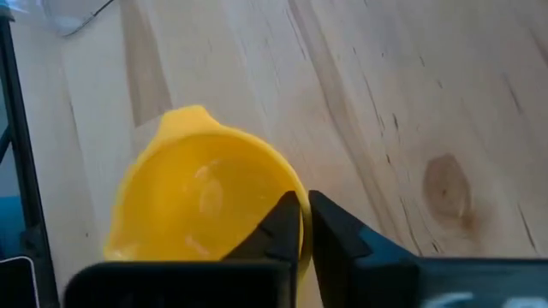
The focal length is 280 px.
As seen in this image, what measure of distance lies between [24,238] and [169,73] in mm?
162

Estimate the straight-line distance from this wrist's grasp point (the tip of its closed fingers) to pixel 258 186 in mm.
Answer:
25

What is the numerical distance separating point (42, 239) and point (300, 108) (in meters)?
0.211

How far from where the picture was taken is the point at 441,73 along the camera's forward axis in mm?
116

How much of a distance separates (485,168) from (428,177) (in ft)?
0.068

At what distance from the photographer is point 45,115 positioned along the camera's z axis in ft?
0.692

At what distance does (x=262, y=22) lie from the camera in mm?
147

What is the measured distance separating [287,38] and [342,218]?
0.100 meters

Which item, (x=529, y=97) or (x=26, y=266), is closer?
(x=529, y=97)

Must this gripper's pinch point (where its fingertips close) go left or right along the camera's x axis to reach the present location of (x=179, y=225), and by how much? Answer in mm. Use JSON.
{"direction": "left", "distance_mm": 54}

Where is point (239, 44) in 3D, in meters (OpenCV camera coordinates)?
(-0.022, -0.061, 0.151)

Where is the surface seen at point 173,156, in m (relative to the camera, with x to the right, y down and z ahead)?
(-0.041, 0.000, 0.108)

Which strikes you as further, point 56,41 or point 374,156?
point 56,41

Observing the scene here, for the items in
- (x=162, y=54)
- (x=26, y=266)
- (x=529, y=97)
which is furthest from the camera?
(x=26, y=266)

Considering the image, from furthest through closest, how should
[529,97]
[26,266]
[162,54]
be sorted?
[26,266], [162,54], [529,97]

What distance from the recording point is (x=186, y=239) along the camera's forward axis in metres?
0.121

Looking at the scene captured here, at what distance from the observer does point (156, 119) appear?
0.560ft

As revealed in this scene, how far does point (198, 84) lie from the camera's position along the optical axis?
0.525 feet

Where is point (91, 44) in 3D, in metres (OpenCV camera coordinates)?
(-0.133, -0.079, 0.195)

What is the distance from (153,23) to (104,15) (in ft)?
0.154

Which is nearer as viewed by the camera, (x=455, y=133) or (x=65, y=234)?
(x=455, y=133)

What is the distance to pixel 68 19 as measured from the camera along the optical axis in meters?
0.194

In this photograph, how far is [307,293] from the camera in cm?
13.1

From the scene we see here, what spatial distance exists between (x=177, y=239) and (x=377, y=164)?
9.3 cm

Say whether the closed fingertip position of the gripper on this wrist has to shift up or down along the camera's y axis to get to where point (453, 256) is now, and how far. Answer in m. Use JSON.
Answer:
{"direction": "down", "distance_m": 0.022}

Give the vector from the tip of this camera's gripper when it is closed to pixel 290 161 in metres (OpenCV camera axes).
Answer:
(-0.005, -0.016, 0.029)
